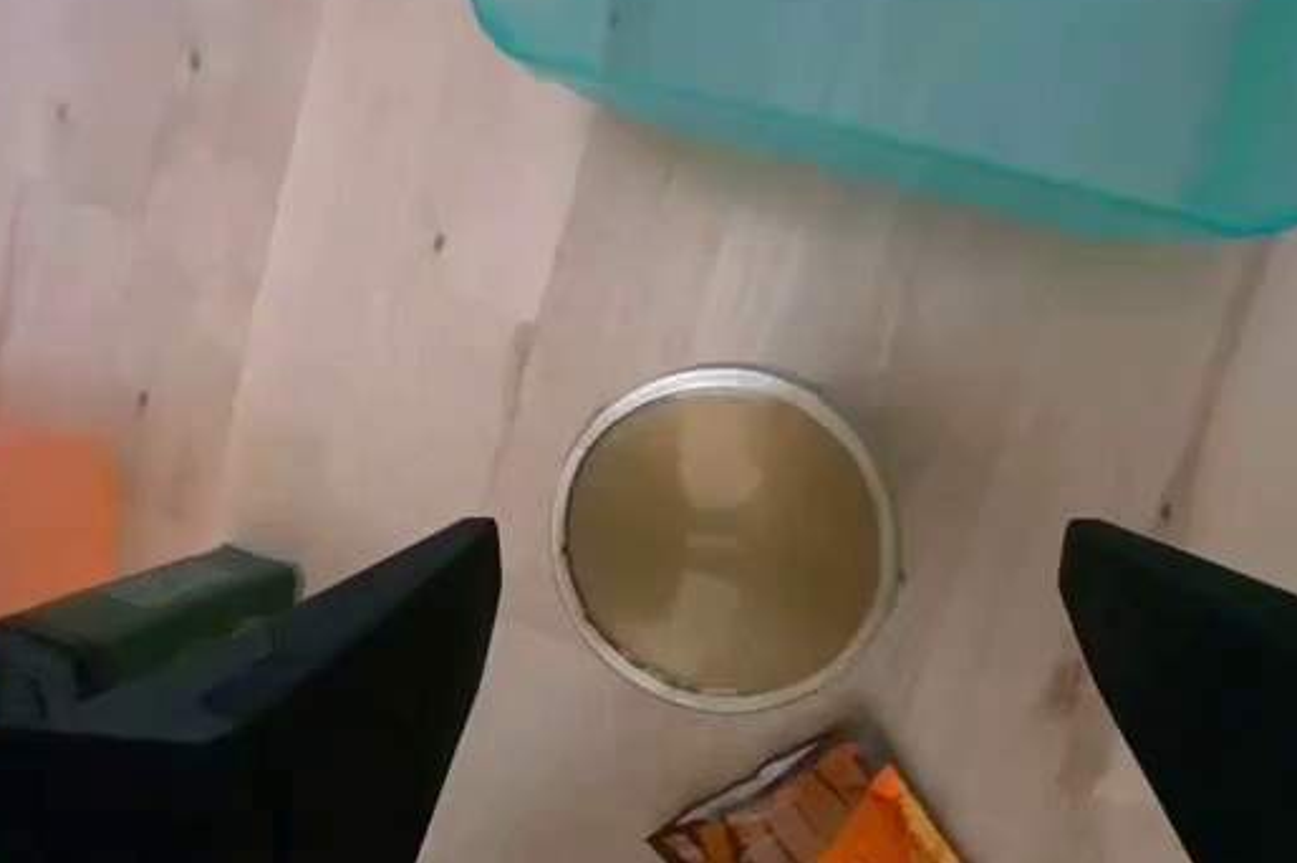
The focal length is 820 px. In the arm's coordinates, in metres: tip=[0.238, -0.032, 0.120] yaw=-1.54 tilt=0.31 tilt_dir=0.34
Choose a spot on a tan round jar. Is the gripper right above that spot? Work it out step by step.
Tan round jar: at (727, 541)
Spot straight below the gripper: (779, 533)
Offset right in the picture ≈ -0.008 m
Offset up in the picture ≈ -0.002 m
Picture right, in the arm's axes = (cos(yaw), sin(yaw)) = (cos(-1.54), sin(-1.54)) = (0.031, -1.000)
Picture up, in the arm's axes = (-sin(yaw), cos(yaw)) = (1.000, 0.031)
Move = offset right * picture right + offset up * picture up = -0.008 * (0.031, -1.000) + (-0.002) * (1.000, 0.031) = (-0.002, 0.008) m
Goal = tip + move = (0.238, -0.032) + (-0.002, 0.008) = (0.236, -0.024) m
Distance to move = sqrt((-0.002)^2 + 0.008^2) = 0.008 m
Lined up (within 0.02 m)? 0.008 < 0.02, so yes
